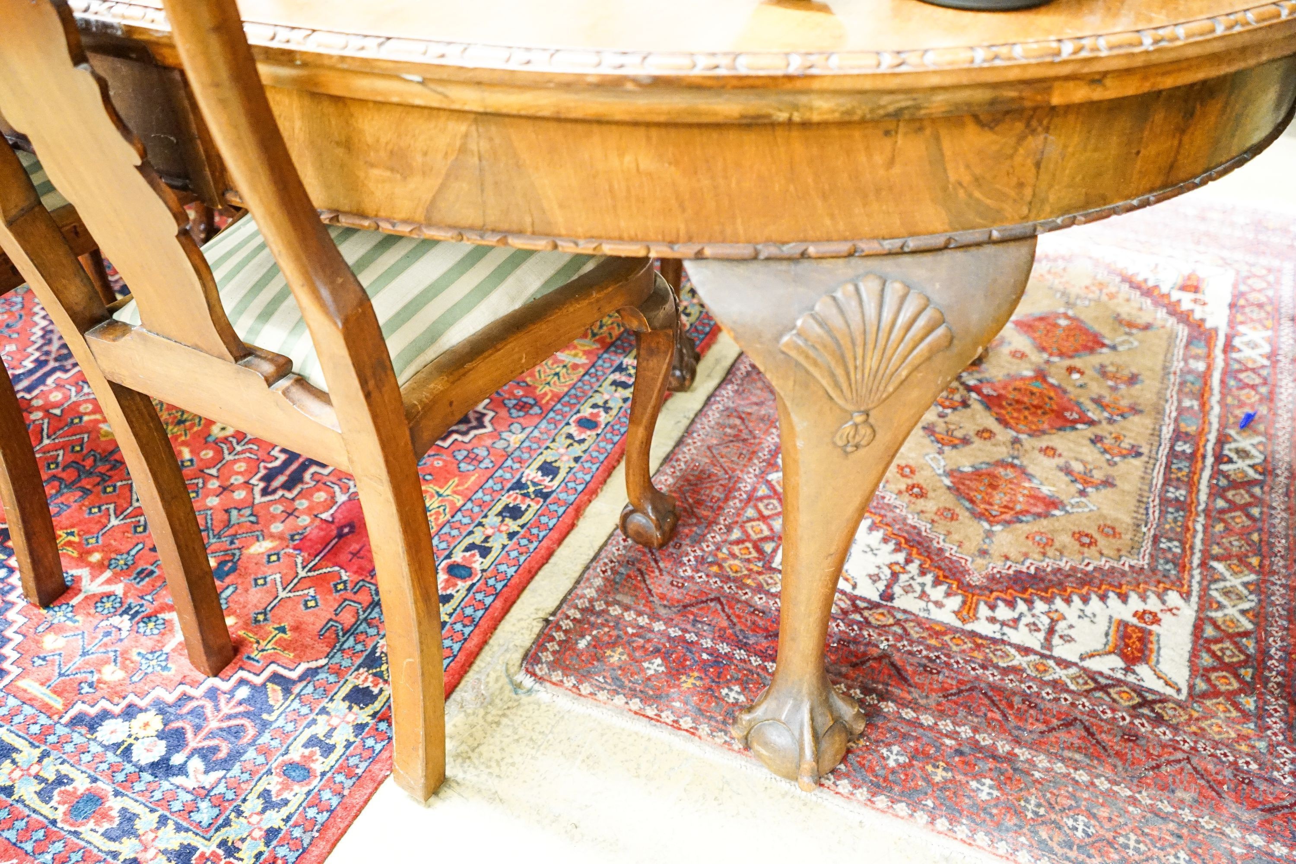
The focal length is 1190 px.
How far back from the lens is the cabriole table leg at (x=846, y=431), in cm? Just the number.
110.3
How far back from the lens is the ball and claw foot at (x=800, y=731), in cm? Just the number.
134.1
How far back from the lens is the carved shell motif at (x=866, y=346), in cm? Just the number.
105.4
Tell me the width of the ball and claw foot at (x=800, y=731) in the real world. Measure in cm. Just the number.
11.3
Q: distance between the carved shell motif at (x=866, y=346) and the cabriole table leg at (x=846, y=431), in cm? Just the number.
9.1
